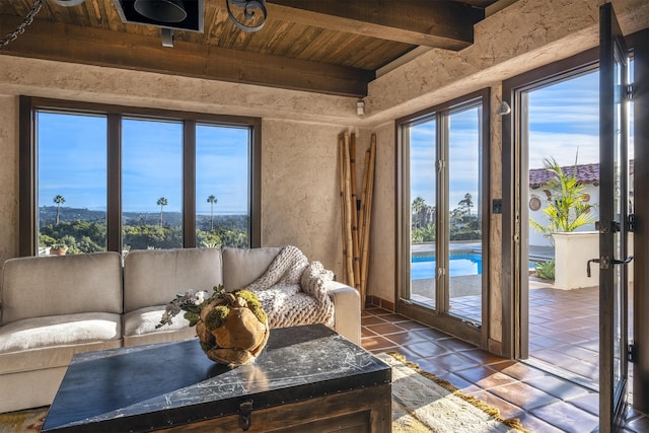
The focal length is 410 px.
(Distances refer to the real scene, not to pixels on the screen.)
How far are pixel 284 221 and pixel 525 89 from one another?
2843 millimetres

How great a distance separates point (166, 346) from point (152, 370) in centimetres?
30

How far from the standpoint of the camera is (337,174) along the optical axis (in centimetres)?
512

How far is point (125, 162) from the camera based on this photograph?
423 cm

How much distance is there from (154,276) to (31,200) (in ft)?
5.29

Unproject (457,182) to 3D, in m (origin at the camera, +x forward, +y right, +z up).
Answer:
(3.97, 1.30, 0.34)

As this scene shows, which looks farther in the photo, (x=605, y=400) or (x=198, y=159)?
(x=198, y=159)

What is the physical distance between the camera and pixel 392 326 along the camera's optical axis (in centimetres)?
432

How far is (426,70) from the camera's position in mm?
3818

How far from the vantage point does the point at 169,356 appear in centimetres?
184

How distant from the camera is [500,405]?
2553mm

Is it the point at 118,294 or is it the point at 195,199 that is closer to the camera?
the point at 118,294

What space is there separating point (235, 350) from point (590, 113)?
178 inches

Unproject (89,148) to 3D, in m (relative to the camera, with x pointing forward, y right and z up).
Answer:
(4.11, -2.36, 0.68)

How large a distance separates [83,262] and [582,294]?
619 cm

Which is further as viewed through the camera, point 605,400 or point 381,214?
point 381,214

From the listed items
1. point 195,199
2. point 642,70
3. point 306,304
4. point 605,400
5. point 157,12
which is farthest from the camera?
point 195,199

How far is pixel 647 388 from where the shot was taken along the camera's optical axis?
2443 millimetres

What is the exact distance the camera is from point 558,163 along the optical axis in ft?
20.0

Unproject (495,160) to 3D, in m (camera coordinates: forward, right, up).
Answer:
(3.48, 1.46, 0.48)

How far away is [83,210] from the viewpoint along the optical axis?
4105mm

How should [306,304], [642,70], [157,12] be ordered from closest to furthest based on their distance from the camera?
[157,12], [642,70], [306,304]

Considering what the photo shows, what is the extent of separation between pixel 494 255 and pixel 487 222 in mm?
289
